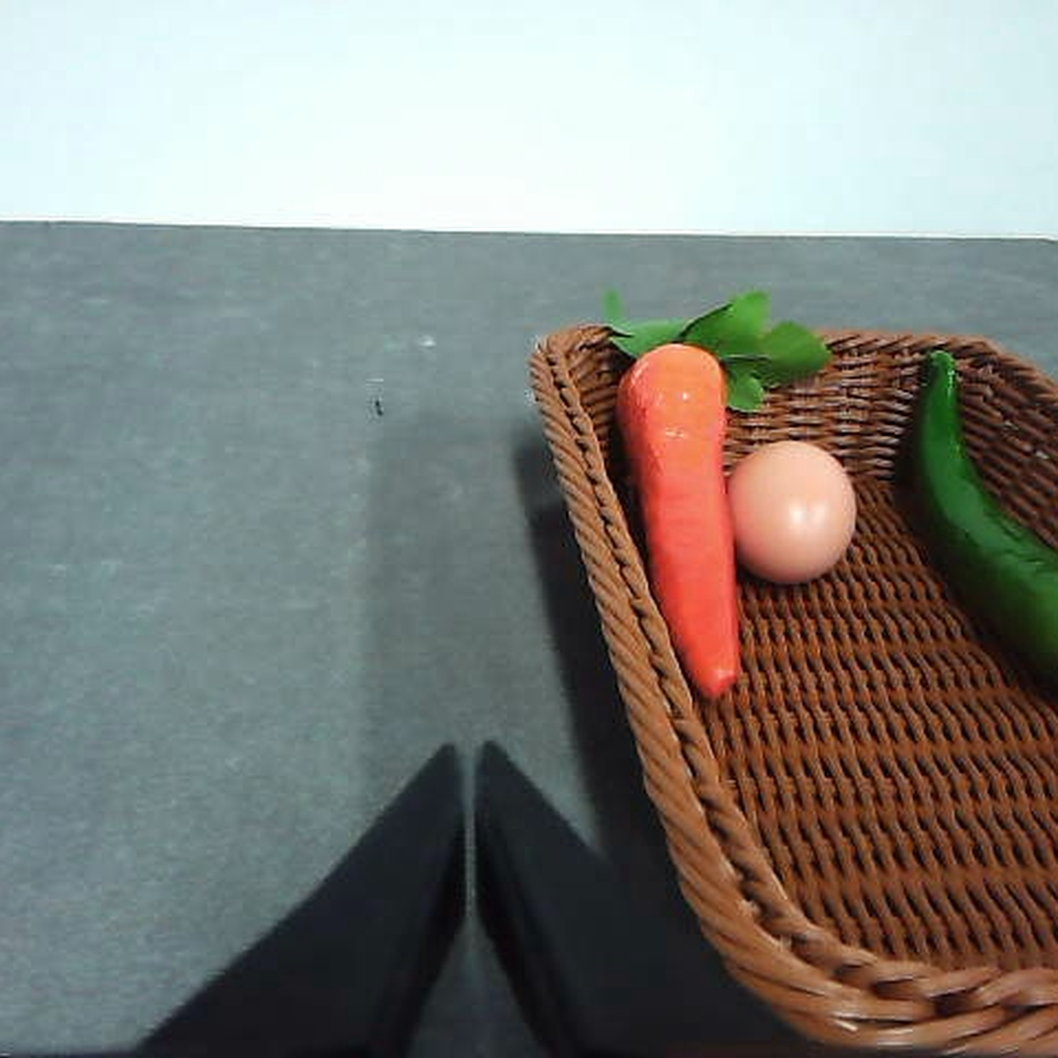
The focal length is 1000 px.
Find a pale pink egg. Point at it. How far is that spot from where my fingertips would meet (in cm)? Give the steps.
Where the fingertips would meet: at (478, 770), depth ≈ 12.3 cm
Pale pink egg: at (792, 508), depth ≈ 32.6 cm
Ahead = object depth − fingertip depth = 32.6 − 12.3 = 20.3 cm
Right of the fingertips ≈ 10.4 cm
Down from the fingertips ≈ -3.7 cm
Total distance = √(ahead² + right² + down²) = √(20.3² + 10.4² + (-3.7)²) = 23.1 cm
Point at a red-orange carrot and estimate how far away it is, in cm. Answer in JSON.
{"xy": [684, 499], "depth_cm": 32.5}
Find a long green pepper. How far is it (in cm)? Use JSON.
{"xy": [1019, 567], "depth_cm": 31.2}
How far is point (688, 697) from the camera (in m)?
0.22
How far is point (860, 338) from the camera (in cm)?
40.6
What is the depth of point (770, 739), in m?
0.28
